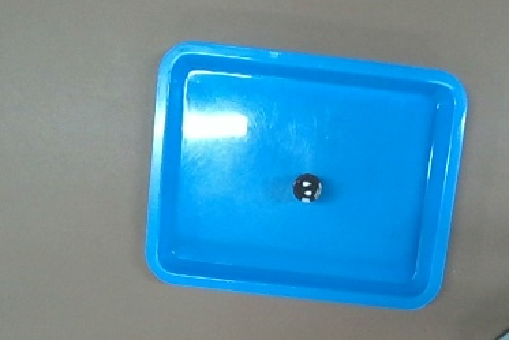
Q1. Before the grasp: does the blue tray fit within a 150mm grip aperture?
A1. no

